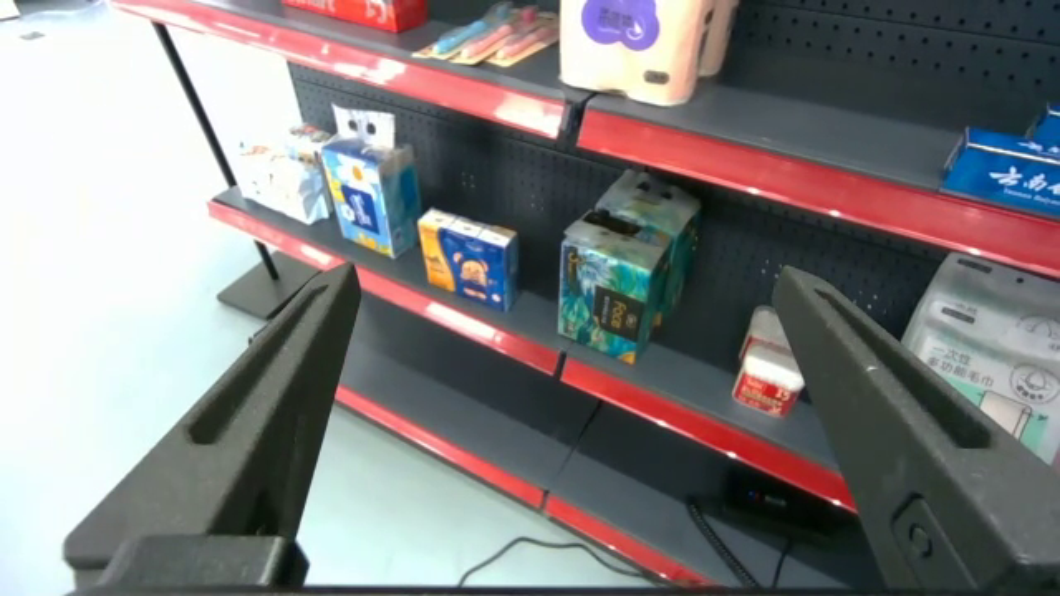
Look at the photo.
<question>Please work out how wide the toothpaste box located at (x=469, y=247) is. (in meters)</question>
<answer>Approximately 0.157 meters</answer>
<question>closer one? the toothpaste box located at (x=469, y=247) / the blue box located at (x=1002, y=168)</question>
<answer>The blue box</answer>
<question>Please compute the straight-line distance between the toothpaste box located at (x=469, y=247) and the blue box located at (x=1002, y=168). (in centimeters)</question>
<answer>Approximately 61.4 centimeters</answer>
